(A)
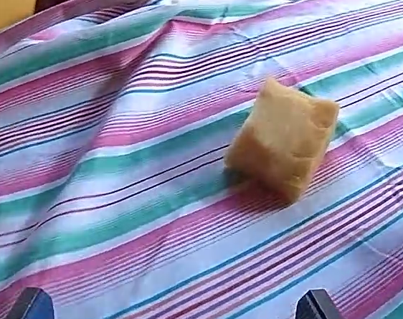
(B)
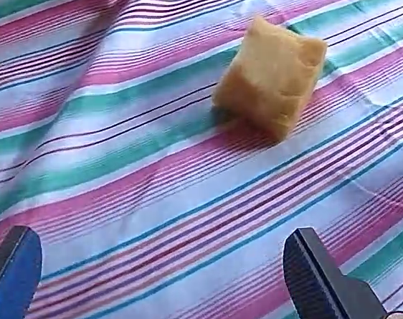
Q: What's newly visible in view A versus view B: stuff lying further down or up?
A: Up.
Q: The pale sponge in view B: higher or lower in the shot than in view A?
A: Higher.
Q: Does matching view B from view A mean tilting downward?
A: Yes.
